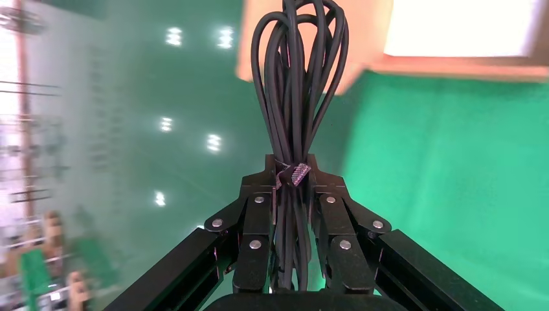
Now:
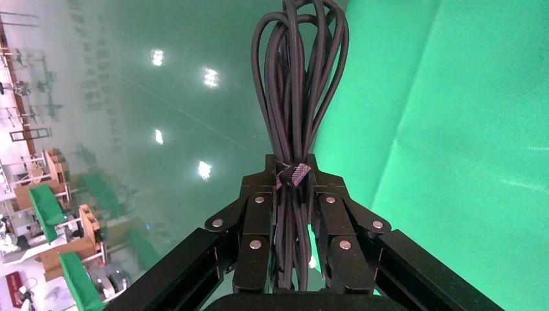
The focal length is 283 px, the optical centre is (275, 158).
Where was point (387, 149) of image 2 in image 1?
hidden
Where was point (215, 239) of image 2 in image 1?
on the gripper
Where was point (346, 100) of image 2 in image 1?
hidden
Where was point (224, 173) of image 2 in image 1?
hidden
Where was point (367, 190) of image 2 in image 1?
hidden
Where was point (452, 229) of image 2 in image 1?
out of view
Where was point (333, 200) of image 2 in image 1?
on the gripper
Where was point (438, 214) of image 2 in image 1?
hidden
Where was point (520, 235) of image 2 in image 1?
out of view
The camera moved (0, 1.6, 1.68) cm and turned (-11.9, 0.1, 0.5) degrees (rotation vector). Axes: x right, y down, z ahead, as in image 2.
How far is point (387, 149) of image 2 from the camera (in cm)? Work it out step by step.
Same point in image 1: hidden, so can't triangulate
Estimated depth ~ 37.9 cm
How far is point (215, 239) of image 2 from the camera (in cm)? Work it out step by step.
Same point in image 1: it moves with the camera, so can't triangulate
Estimated depth ~ 9.9 cm
